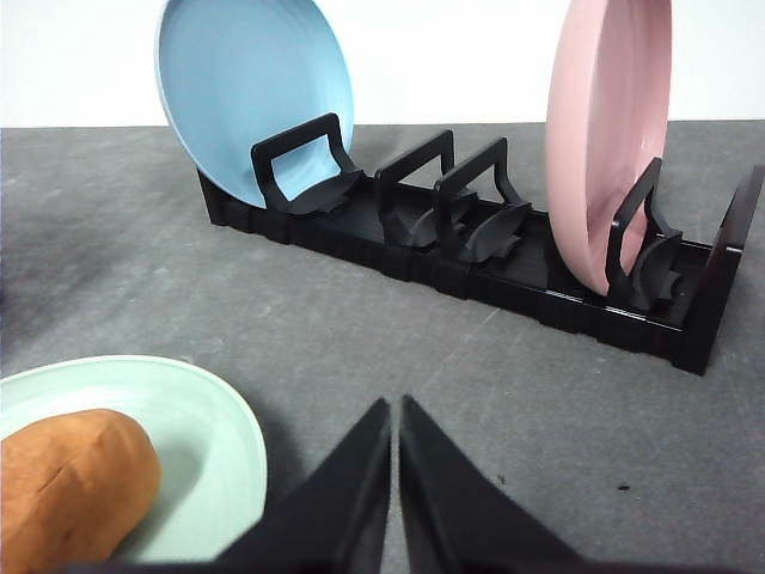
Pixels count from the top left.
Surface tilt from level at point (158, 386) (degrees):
49
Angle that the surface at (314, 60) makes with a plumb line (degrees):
10
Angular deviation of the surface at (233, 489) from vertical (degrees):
58
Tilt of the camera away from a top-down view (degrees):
57
